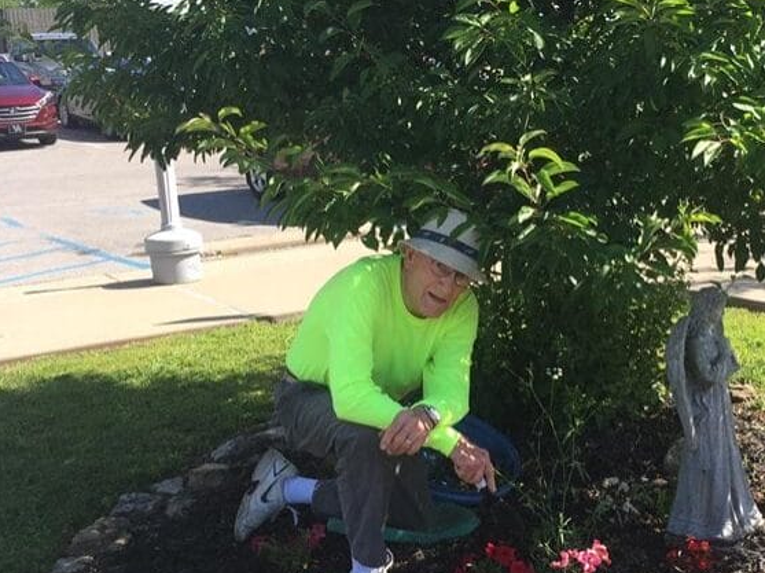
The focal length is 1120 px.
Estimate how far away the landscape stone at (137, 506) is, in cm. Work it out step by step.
Edge pixels: (113, 507), (162, 500)
Actual size ≈ 19.2 cm
Size in the image = √((162 − 113)² + (507 − 500)²) = 49 px
Distance from the camera = focal length × actual size / size in the image = 1120 × 19.2 / 49 = 438.9 cm
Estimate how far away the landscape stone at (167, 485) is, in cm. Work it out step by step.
Edge pixels: (154, 491), (183, 483)
Actual size ≈ 12.4 cm
Size in the image = √((183 − 154)² + (491 − 483)²) = 30 px
Distance from the camera = focal length × actual size / size in the image = 1120 × 12.4 / 30 = 462.9 cm
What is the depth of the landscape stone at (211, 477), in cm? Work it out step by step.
Edge pixels: (187, 479), (230, 473)
Actual size ≈ 17.7 cm
Size in the image = √((230 − 187)² + (479 − 473)²) = 43 px
Distance from the camera = focal length × actual size / size in the image = 1120 × 17.7 / 43 = 461.0 cm
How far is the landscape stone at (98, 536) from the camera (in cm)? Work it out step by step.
Edge pixels: (67, 548), (130, 535)
Actual size ≈ 23.3 cm
Size in the image = √((130 − 67)² + (548 − 535)²) = 64 px
Distance from the camera = focal length × actual size / size in the image = 1120 × 23.3 / 64 = 407.8 cm
